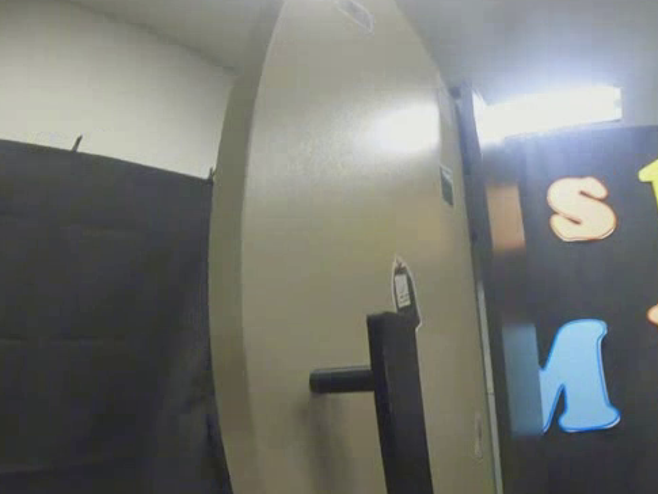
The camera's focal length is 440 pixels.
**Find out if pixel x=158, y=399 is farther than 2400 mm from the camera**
No

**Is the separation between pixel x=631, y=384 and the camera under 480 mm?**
No

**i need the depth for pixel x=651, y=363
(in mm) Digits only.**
758

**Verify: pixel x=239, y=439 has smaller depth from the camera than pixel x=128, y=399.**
Yes

